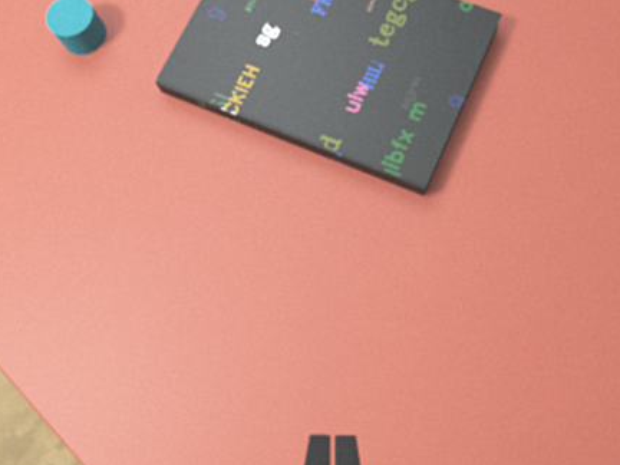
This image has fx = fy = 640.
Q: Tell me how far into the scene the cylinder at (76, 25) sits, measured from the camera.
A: approx. 418 mm
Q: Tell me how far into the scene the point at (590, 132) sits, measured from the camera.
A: approx. 384 mm
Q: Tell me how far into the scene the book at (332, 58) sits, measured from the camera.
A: approx. 401 mm
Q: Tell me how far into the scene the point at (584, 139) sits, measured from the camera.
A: approx. 384 mm
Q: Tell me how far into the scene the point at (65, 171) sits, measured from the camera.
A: approx. 414 mm
